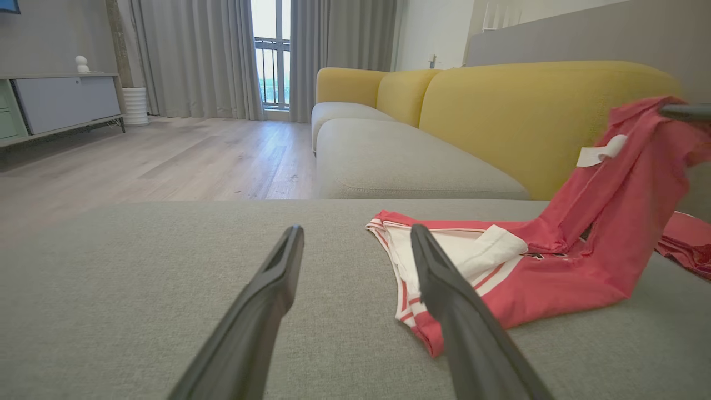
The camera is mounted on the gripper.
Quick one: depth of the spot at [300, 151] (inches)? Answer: around 85.7 inches
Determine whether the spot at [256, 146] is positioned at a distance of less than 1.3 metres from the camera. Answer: no
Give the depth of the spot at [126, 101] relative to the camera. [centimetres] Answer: around 245.0 centimetres
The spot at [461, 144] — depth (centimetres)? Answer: around 115.3 centimetres
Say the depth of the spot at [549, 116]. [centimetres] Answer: around 71.7 centimetres
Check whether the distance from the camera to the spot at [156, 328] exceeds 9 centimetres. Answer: yes
